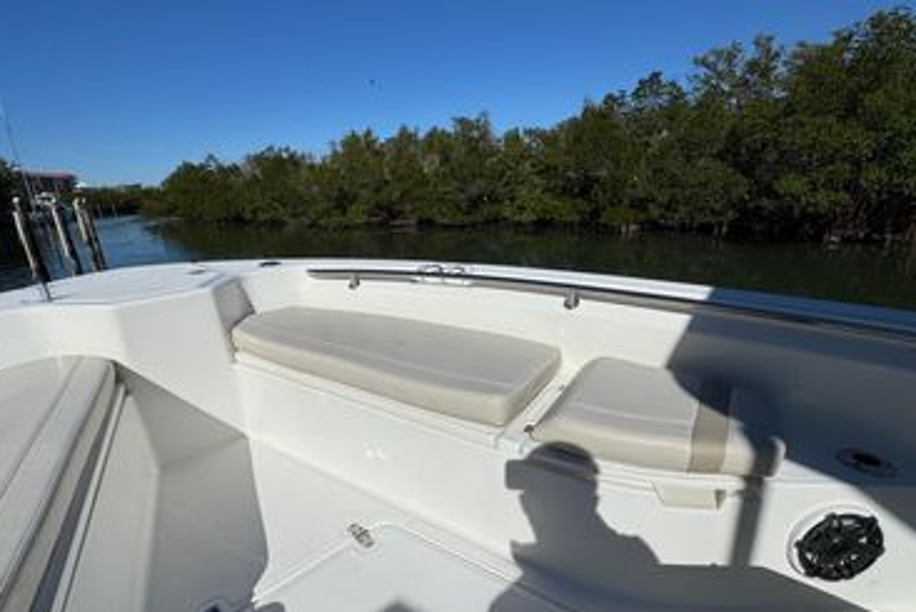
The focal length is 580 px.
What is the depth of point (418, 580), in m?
1.495
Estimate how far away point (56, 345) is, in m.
1.866
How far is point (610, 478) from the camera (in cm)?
123.6
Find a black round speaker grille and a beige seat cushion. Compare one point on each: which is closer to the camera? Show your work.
Black round speaker grille: pixel (839, 545), depth ≈ 115.5 cm
Beige seat cushion: pixel (405, 360), depth ≈ 164.0 cm
Depths: 115.5 < 164.0
Answer: black round speaker grille
